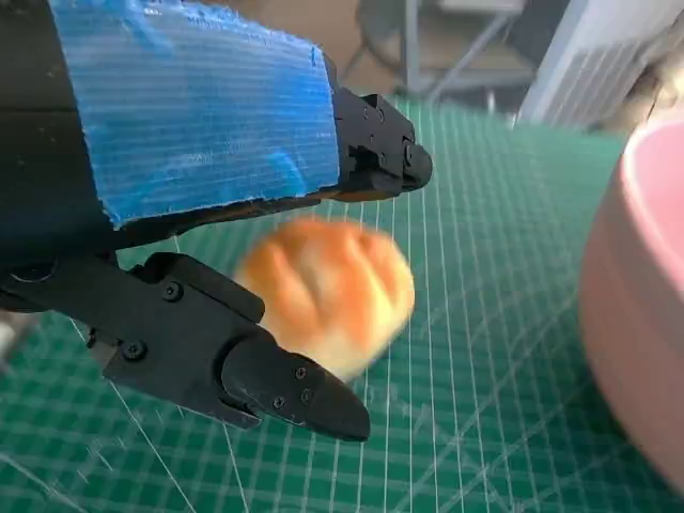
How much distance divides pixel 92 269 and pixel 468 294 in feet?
0.621

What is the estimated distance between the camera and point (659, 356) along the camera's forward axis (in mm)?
114

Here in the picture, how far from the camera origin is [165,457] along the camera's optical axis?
15.2 centimetres

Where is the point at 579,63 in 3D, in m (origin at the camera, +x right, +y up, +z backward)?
(0.709, 0.580, -1.230)

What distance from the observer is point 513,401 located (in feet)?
0.604

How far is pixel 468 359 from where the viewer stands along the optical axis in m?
0.196

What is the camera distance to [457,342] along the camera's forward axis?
0.201 meters

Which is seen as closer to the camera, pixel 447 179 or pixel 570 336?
pixel 570 336

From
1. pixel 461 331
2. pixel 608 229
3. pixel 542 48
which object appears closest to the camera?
pixel 608 229

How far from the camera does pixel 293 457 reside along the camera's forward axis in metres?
0.158

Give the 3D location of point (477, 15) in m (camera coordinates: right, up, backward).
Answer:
(0.307, 0.548, -0.933)

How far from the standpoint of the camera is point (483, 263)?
0.785 ft

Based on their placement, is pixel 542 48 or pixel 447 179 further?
pixel 542 48

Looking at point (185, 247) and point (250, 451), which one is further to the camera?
point (185, 247)

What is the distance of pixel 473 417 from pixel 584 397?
0.183 ft

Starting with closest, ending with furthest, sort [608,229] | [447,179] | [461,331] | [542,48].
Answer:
[608,229] → [461,331] → [447,179] → [542,48]

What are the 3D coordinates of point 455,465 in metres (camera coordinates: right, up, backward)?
(0.045, -0.081, -0.163)

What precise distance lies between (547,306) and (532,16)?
116.8 cm

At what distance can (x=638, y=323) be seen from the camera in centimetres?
11.8

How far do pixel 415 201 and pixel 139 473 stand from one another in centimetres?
20.5

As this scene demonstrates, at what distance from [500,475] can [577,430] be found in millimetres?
44

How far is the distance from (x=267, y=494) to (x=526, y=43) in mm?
1328

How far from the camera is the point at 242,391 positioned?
86 mm
